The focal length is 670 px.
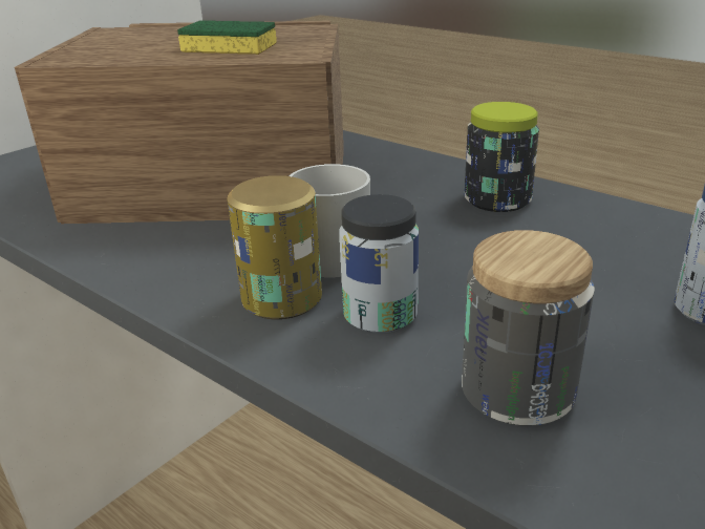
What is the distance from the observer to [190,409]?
1455 mm

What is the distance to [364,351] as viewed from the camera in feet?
1.805

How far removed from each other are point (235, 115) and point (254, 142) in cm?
3.4

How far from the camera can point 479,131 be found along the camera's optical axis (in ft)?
2.429

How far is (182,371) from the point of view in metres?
1.403

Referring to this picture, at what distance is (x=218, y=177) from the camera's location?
75.5 cm

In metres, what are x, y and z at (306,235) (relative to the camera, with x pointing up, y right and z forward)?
(0.024, -0.038, 0.567)

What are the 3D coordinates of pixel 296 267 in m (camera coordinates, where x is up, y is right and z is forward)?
(-0.002, -0.048, 0.571)

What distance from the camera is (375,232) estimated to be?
1.708 ft

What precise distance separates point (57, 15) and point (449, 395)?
33.48 inches

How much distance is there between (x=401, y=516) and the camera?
1.289 metres

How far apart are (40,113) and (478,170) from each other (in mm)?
478

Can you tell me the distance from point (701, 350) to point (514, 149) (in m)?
0.301

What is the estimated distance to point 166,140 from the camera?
0.735m

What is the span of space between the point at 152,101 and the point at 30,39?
39.9cm

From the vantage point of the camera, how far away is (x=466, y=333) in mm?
466

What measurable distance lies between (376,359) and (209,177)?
330 mm

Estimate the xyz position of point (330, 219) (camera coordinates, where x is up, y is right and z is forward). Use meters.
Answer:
(0.042, -0.020, 0.626)
